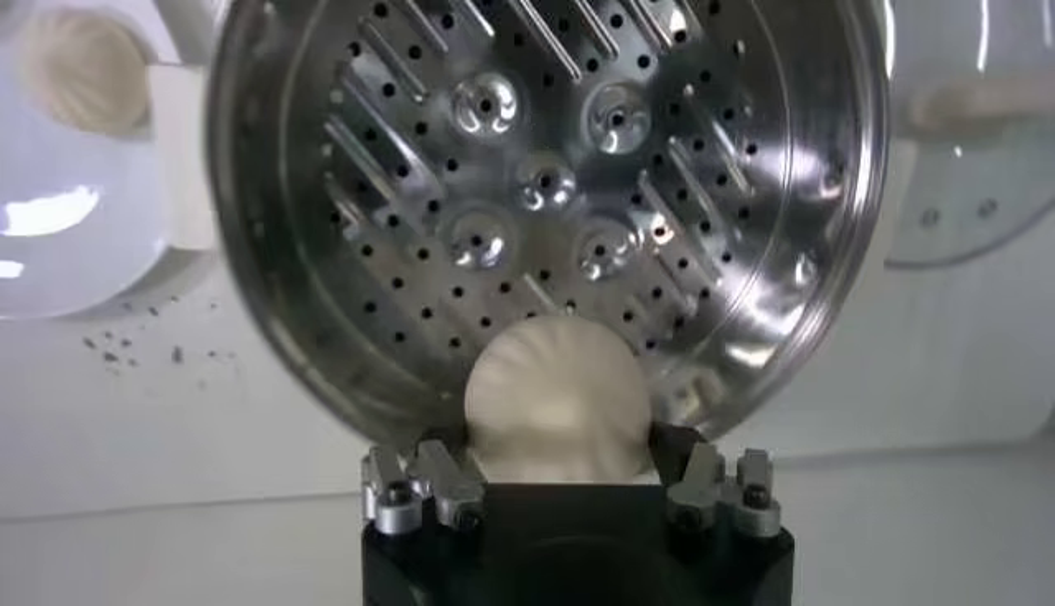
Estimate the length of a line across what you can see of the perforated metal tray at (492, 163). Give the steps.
Physical size ≈ 29.6 cm
Edges: (221, 221), (874, 221)
Apparent size = 874 − 221 = 653 px
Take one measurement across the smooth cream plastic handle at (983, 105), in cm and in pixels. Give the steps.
Physical size ≈ 3.6 cm
Edges: (979, 78), (987, 125)
Apparent size = √((987 − 979)² + (125 − 78)²) = 48 px
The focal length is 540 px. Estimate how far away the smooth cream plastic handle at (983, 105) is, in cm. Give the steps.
Depth = focal length × physical size ÷ apparent size = 540 × 3.6 ÷ 48 = 40.5 cm
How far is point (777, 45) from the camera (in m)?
0.273
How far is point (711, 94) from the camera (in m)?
0.290
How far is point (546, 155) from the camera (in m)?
0.295
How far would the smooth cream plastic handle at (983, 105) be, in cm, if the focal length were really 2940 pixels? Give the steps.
Depth = focal length × physical size ÷ apparent size = 2940 × 3.6 ÷ 48 = 220.5 cm
